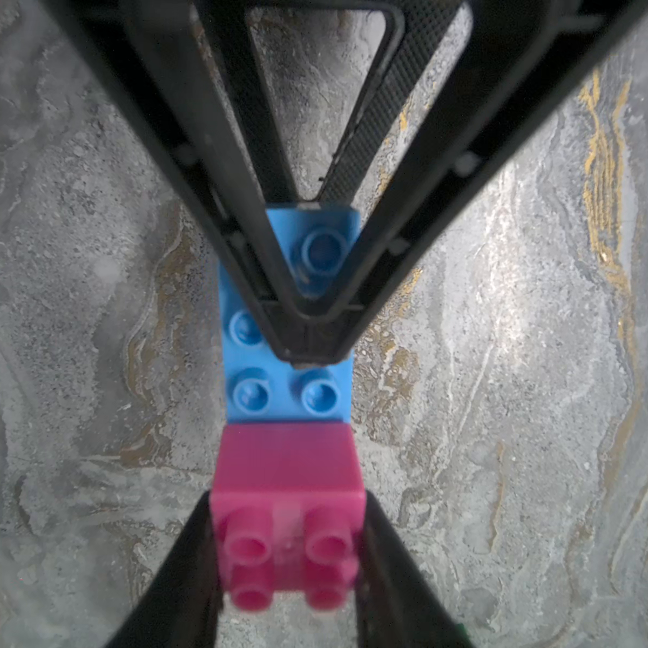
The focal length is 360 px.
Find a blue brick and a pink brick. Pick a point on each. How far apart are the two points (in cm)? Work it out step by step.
Blue brick: pixel (272, 392), depth ≈ 8.6 cm
Pink brick: pixel (286, 500), depth ≈ 7.1 cm
Gap in the image plane ≈ 1.7 cm
Depth gap = 8.6 − 7.1 = 1.5 cm
Total distance = √(gap in the image plane² + depth gap²) = √(1.7² + 1.5²) = 2.3 cm
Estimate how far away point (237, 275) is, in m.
0.066
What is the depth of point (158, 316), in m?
0.165
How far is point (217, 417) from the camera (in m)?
0.180
